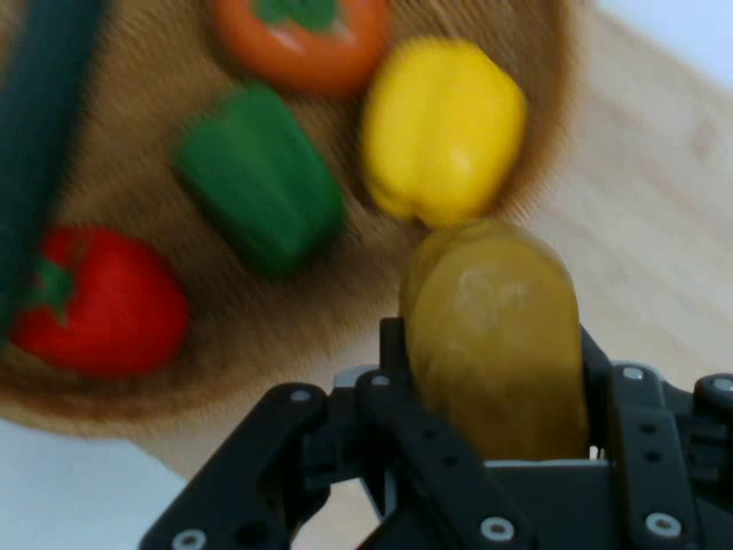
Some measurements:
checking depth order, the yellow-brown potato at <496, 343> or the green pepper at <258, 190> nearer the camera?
yellow-brown potato
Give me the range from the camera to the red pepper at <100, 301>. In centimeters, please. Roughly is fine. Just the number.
31
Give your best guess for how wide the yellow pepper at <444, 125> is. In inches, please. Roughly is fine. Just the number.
3
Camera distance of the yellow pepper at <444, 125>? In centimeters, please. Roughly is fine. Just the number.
33
